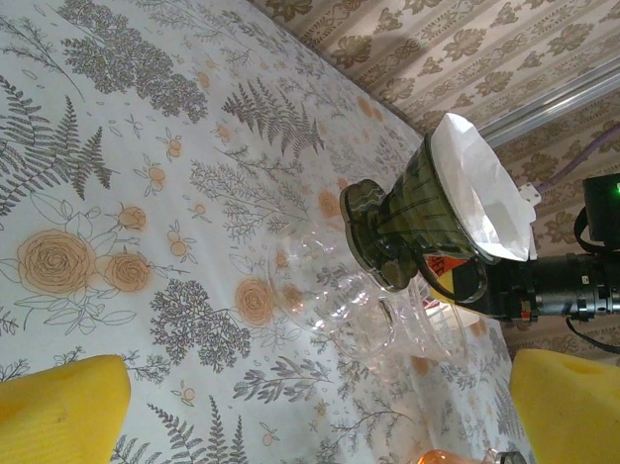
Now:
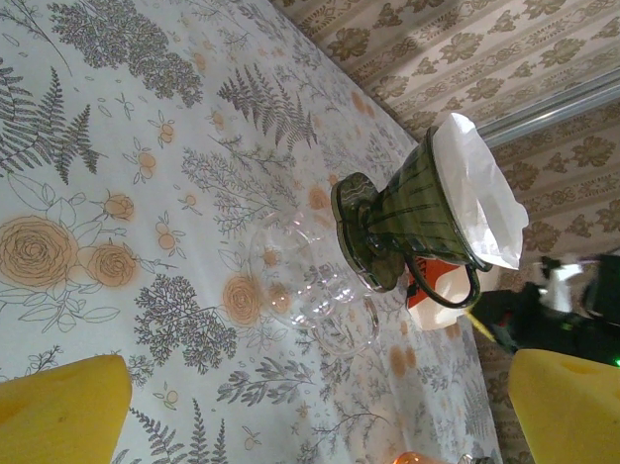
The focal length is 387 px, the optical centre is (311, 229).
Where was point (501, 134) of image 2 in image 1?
[516, 126]
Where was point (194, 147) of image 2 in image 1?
[201, 160]
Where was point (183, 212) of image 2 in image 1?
[193, 220]
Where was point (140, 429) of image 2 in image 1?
[159, 424]
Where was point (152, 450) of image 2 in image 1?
[171, 444]
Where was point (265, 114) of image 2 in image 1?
[270, 124]
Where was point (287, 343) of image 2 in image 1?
[302, 343]
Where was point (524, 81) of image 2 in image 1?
[534, 71]
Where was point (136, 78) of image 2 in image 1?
[143, 100]
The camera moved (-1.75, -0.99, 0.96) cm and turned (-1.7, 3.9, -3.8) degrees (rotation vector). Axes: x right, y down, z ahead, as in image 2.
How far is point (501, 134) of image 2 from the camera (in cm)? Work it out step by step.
In image 1: (516, 126)
Lens distortion: small
With the camera's turn undone = (516, 126) rotated by (1.7, -3.9, 3.8) degrees = (491, 130)
Disparity in x = 491 - 501 = -10 px
Pixels from centre = 491 - 311 = 180 px
Depth = (focal length * move right - pixels from centre * move ahead) / disparity = (387 * (-1.75) - 180 * 0.96) / (-10) = (-677.25 - 172.8) / (-10) = -850.05 / (-10) = 85.0 cm
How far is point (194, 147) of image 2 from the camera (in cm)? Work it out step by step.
In image 1: (201, 160)
Lens distortion: small
With the camera's turn undone = (201, 160) rotated by (1.7, -3.9, 3.8) degrees = (177, 138)
Disparity in x = 177 - 194 = -17 px
Pixels from centre = 177 - 311 = -134 px
Depth = (focal length * move right - pixels from centre * move ahead) / disparity = (387 * (-1.75) - (-134) * 0.96) / (-17) = (-677.25 - (-128.64)) / (-17) = -548.61 / (-17) = 32.3 cm
